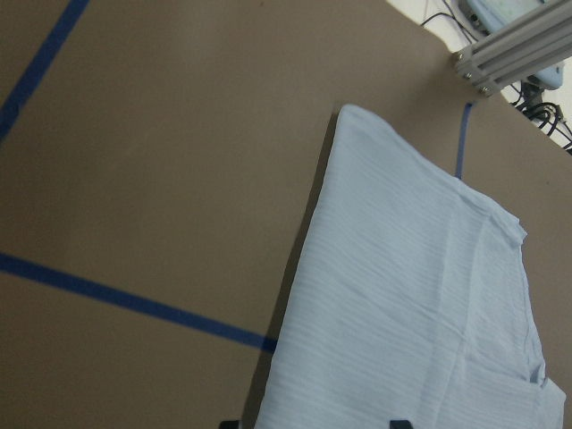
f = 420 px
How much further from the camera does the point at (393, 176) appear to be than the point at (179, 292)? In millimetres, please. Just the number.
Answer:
133
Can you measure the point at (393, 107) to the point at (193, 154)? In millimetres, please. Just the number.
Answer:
233
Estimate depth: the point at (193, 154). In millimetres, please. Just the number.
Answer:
306
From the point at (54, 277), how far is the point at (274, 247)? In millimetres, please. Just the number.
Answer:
152
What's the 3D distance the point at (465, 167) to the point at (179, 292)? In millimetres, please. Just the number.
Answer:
361
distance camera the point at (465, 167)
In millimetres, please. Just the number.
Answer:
482
